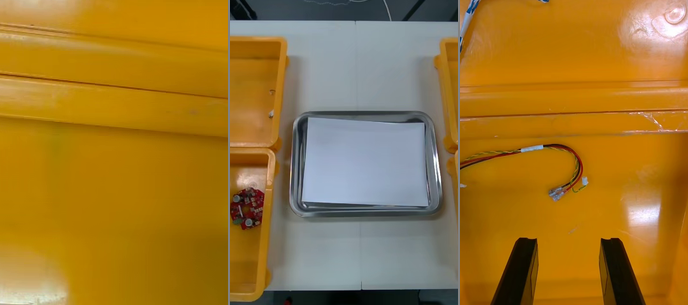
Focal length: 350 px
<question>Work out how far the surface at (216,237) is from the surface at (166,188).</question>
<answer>around 4.9 centimetres</answer>
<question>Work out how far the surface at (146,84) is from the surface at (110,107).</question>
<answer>around 1.6 centimetres</answer>
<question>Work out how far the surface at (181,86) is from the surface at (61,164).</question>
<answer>around 9.9 centimetres</answer>
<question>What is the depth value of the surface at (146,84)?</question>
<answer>around 13.4 centimetres</answer>
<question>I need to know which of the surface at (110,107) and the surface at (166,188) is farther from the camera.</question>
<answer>the surface at (166,188)</answer>
